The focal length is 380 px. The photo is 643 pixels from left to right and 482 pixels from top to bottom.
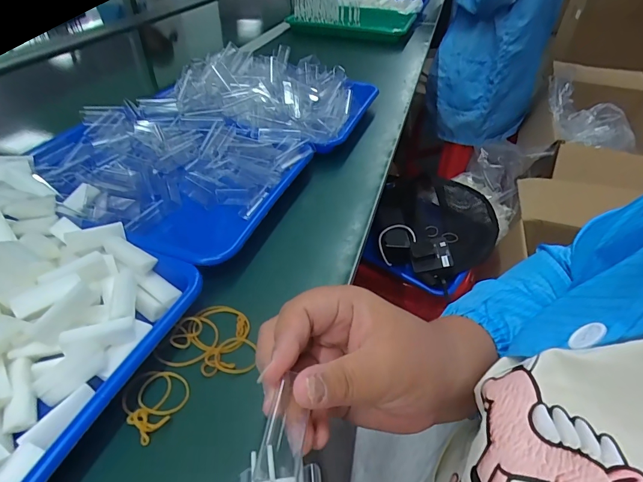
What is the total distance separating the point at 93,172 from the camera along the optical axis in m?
0.455

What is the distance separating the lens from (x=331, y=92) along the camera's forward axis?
573 millimetres

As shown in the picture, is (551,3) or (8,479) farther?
(551,3)

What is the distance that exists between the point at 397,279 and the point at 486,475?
1.916ft

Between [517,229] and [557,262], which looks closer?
[557,262]

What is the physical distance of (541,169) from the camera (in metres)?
1.103

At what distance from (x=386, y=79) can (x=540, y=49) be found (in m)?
0.651

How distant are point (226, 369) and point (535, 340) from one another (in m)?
0.210

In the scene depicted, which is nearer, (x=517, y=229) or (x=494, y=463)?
(x=494, y=463)

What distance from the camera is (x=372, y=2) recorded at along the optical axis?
1.141 metres

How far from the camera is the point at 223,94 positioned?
531 mm

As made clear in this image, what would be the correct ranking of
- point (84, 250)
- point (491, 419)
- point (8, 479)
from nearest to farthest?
1. point (491, 419)
2. point (8, 479)
3. point (84, 250)

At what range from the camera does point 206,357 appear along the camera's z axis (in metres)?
0.293

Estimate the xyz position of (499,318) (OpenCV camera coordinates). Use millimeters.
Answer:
(133, 58, 287)

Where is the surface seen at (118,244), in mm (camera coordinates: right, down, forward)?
(-174, 3, 328)

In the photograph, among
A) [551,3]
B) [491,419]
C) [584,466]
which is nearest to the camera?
[584,466]

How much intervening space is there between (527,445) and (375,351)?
0.084m

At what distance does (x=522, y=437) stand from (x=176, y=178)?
0.422 m

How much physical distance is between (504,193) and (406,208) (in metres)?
0.585

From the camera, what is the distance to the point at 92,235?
0.327 meters

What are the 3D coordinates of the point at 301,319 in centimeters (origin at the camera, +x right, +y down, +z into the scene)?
(-1.1, 4.5, 21.9)

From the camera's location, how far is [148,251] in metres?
0.338

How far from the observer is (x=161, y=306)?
308 millimetres
